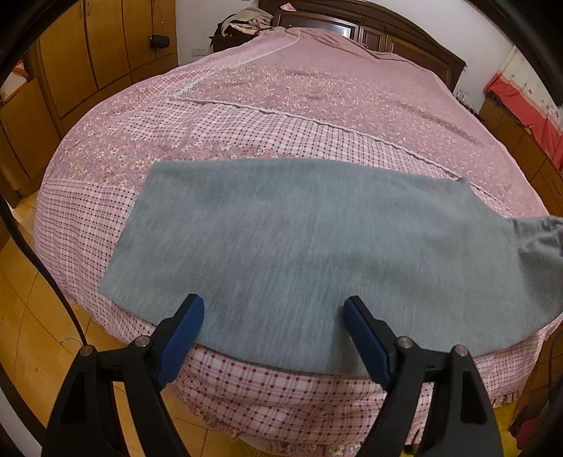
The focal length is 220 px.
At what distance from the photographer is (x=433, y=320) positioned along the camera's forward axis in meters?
0.114

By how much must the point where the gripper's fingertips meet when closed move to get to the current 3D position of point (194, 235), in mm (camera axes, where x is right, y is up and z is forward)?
(-57, 39, 23)

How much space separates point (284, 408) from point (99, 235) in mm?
225

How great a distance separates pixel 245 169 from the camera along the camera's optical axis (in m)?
0.181

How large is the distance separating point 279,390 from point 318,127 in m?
0.260

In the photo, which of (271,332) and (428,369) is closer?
(428,369)

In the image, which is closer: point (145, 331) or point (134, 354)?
point (134, 354)

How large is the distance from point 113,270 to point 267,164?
6.44 inches

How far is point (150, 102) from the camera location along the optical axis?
248 mm

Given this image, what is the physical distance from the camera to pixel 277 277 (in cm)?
13.1

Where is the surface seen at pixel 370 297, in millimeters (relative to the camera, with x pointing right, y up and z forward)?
(63, -36, 124)

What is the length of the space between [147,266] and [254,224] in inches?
3.53

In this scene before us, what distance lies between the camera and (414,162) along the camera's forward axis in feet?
0.713

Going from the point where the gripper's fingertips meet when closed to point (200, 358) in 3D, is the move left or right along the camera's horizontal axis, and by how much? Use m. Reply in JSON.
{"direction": "left", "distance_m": 0.044}

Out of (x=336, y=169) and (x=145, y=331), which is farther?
(x=336, y=169)

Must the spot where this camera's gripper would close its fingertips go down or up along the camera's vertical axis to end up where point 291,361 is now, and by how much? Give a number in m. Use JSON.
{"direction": "down", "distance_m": 0.034}

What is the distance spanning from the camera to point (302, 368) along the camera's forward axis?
106 millimetres

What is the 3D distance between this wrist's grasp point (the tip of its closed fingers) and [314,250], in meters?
0.041

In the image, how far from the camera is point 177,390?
0.464 feet

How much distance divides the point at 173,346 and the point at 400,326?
5.15 inches

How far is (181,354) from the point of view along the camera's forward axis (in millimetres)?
80

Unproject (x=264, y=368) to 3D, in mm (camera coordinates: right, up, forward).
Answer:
(-4, -74, 109)

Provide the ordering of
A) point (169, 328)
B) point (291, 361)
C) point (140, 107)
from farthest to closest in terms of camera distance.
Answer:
point (140, 107)
point (291, 361)
point (169, 328)

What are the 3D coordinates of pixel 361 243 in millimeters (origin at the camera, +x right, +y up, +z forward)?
(63, -2, 142)

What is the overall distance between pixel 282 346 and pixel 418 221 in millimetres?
150

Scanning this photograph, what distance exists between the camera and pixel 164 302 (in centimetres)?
13.2

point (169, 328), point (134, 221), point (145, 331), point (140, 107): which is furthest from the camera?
point (140, 107)
